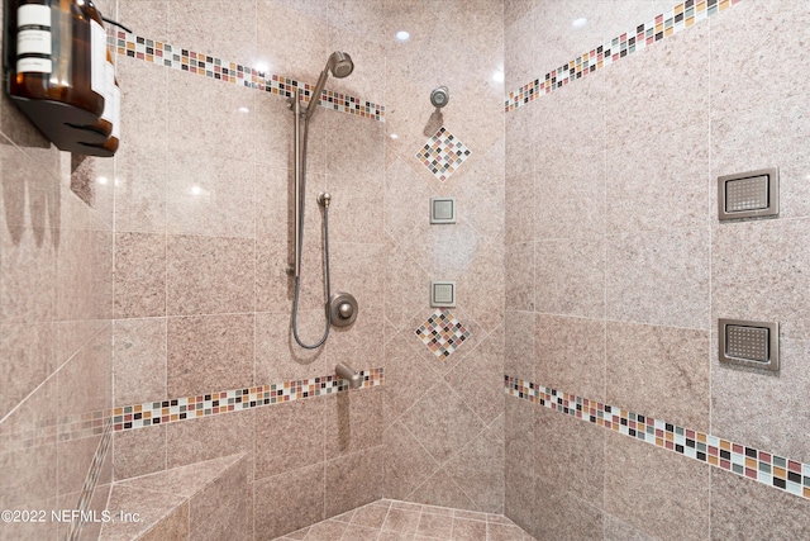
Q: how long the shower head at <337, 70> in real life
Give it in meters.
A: 0.26 m
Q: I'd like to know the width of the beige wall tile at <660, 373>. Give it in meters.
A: 0.30 m
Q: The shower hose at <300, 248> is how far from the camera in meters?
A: 1.93 m
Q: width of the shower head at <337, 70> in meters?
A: 0.07 m
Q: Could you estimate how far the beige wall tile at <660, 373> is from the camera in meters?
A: 1.55 m
